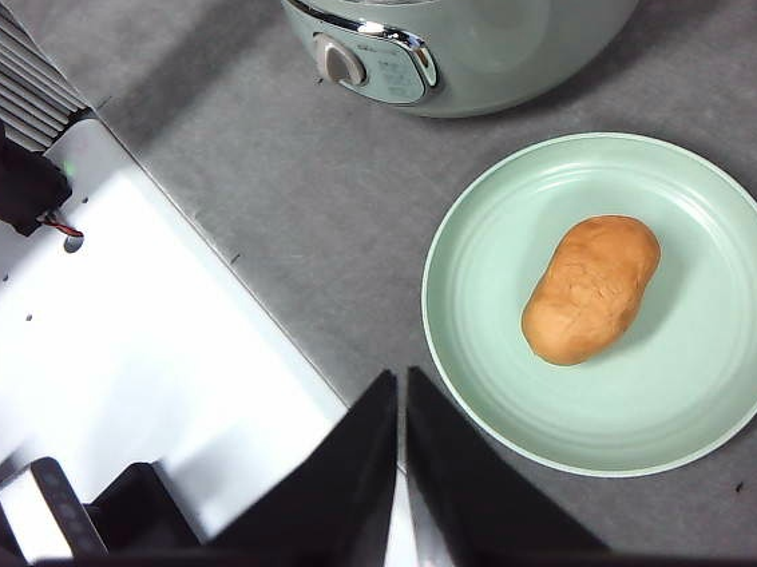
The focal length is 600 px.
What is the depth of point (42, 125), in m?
1.62
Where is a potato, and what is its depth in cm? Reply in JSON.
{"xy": [589, 293], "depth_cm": 31.5}
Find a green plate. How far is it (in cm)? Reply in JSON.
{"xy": [696, 367], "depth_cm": 33.5}
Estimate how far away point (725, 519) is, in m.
0.31
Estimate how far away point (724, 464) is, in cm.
32.1
